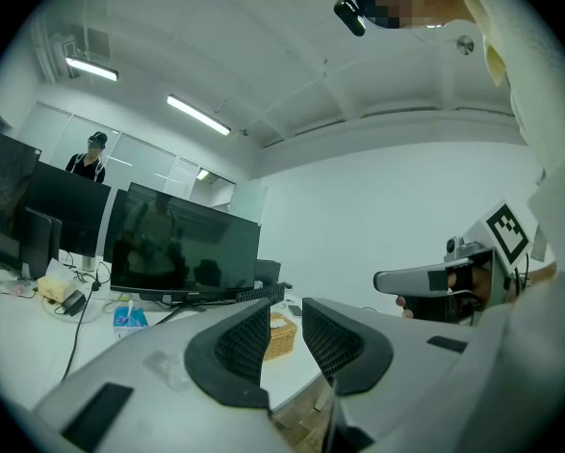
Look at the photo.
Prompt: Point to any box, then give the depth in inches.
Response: 284,336, 16 inches

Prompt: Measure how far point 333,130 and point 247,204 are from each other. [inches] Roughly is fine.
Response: about 87 inches

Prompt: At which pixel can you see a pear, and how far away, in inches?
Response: No pear in view, so I can't say.

